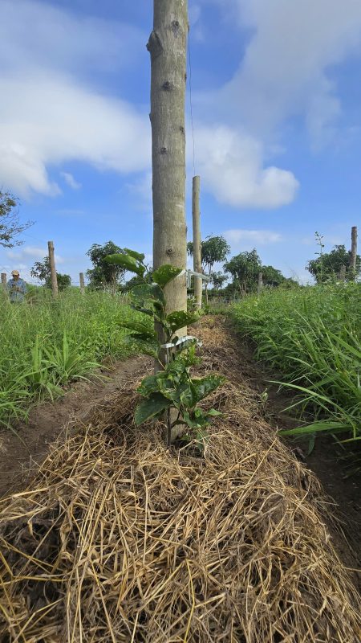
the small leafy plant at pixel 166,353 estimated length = 0.7 metres
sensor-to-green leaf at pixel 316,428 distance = 1.6 metres
